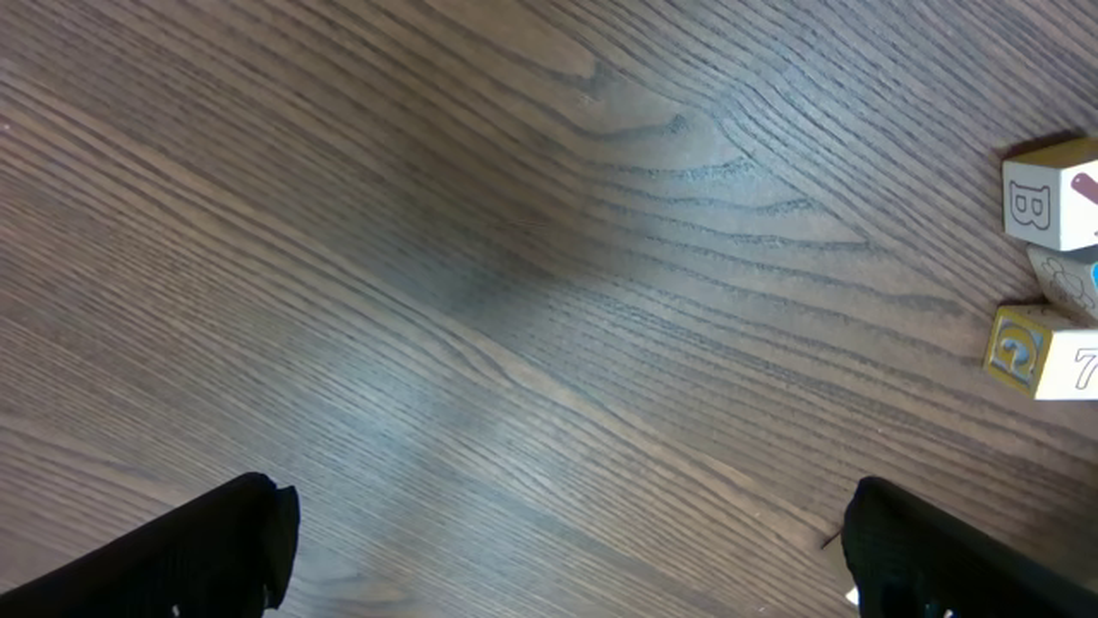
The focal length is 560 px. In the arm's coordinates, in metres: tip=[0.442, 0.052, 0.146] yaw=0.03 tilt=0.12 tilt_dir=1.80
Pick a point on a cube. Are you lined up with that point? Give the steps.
Cube: pixel (1050, 177)
Where the gripper would land: (558, 270)
Error right in the image ≈ 0.171 m
Error up in the image ≈ 0.045 m
Image right, in the arm's axes = (cos(yaw), sin(yaw)) = (cos(0.03), sin(0.03)) = (1.000, 0.030)
Image up, in the arm's axes = (-sin(yaw), cos(yaw)) = (-0.030, 1.000)
Move = error right * image right + error up * image up = 0.171 * (1.000, 0.030) + 0.045 * (-0.030, 1.000) = (0.170, 0.050) m
Goal = tip + move = (0.442, 0.052) + (0.170, 0.050) = (0.612, 0.102) m
Length of the move = sqrt(0.170^2 + 0.050^2) = 0.177 m
Lined up (within 0.02 m)? 0.177 >= 0.02, so no
